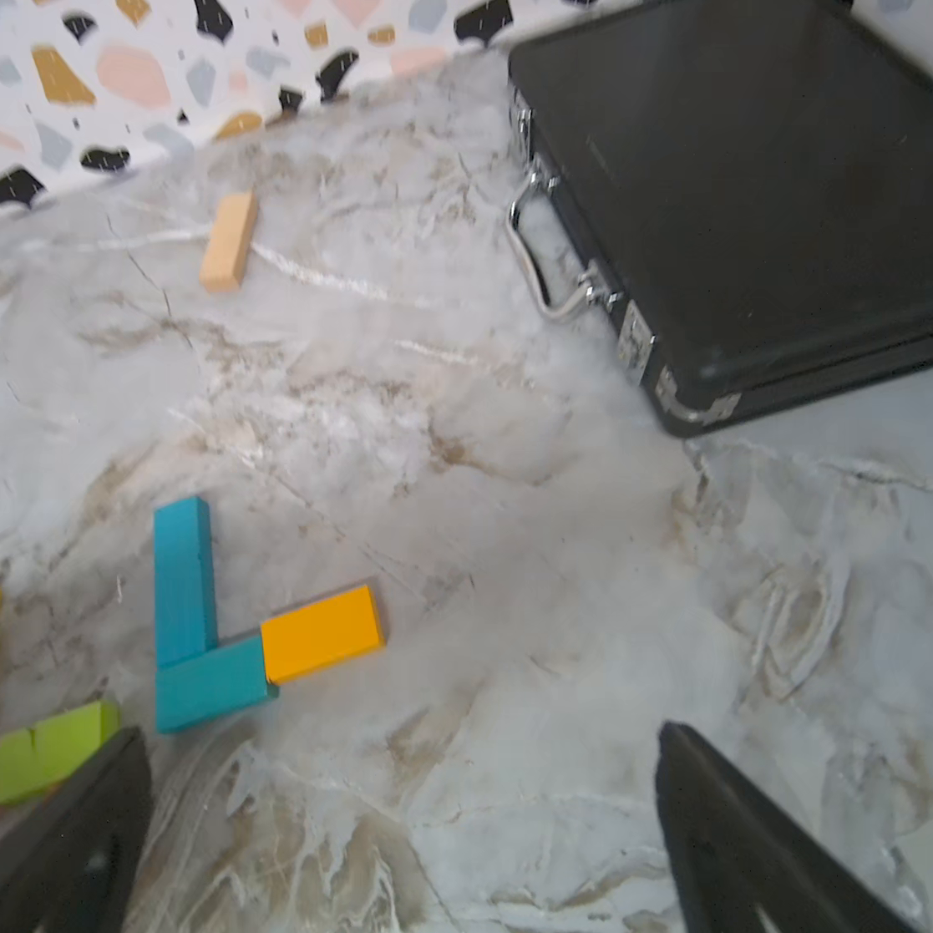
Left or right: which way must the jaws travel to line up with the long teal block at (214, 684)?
left
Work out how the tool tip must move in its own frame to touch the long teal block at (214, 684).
99 mm left, 145 mm down, 140 mm forward
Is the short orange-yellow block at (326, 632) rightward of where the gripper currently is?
nope
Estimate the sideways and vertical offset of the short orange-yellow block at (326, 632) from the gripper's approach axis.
43 mm left, 124 mm down
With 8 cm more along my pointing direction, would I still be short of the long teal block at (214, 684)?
yep
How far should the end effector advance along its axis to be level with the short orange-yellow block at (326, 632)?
152 mm
